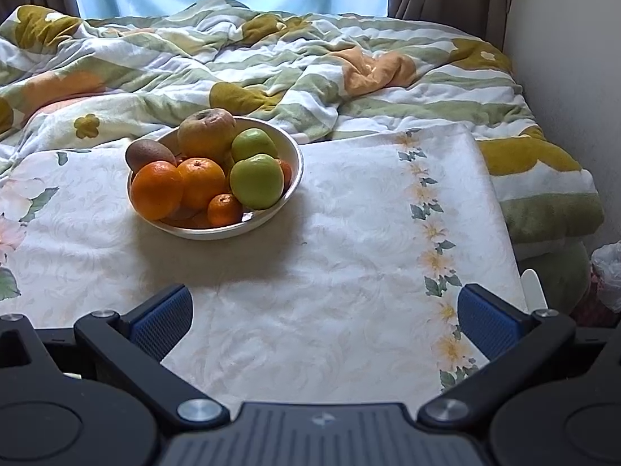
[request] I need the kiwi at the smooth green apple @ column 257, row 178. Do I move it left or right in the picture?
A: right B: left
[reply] A
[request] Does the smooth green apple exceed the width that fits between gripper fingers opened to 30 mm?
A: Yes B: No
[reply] A
